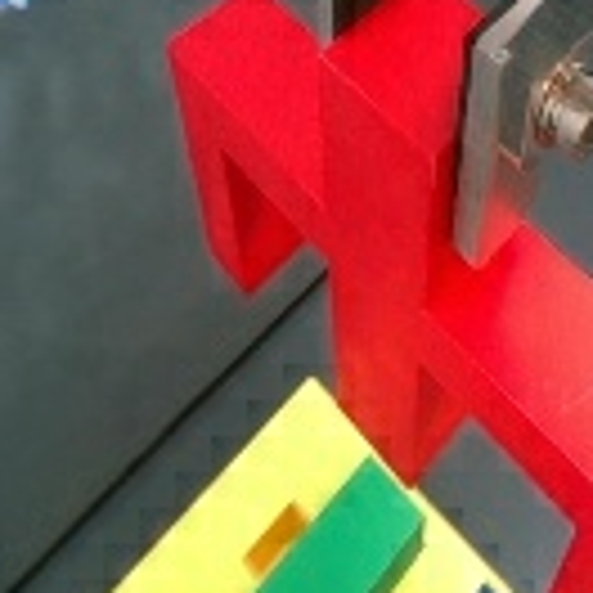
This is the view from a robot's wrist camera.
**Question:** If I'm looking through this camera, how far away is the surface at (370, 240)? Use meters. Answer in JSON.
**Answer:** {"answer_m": 0.159}

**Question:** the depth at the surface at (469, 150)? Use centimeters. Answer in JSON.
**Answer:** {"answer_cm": 12.7}

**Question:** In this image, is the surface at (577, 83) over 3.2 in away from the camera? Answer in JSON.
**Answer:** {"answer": true}

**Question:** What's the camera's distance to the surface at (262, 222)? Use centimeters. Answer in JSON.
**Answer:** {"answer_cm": 23.6}

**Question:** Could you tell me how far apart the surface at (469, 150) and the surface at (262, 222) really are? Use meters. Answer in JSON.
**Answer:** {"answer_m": 0.117}

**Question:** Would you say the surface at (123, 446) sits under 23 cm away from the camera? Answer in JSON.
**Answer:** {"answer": false}

